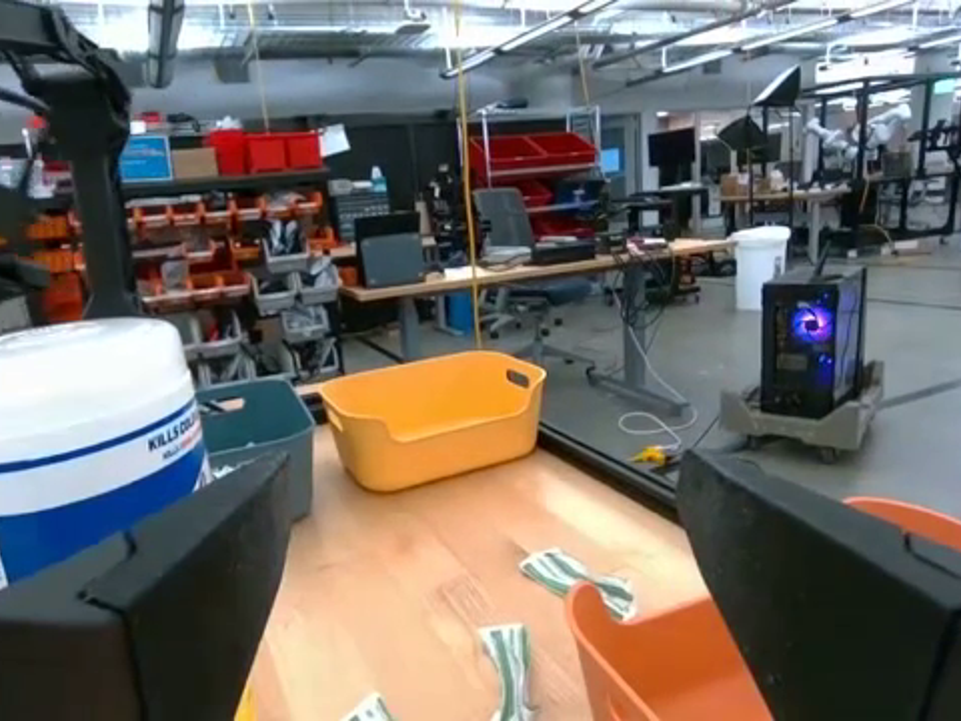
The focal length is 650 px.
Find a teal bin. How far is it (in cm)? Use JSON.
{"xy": [255, 419], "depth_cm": 67.7}
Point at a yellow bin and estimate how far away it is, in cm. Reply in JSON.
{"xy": [399, 443], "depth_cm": 56.2}
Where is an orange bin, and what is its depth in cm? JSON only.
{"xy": [665, 671], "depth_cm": 30.8}
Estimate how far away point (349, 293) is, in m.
2.260
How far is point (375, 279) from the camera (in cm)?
234.6
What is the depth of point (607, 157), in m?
4.911
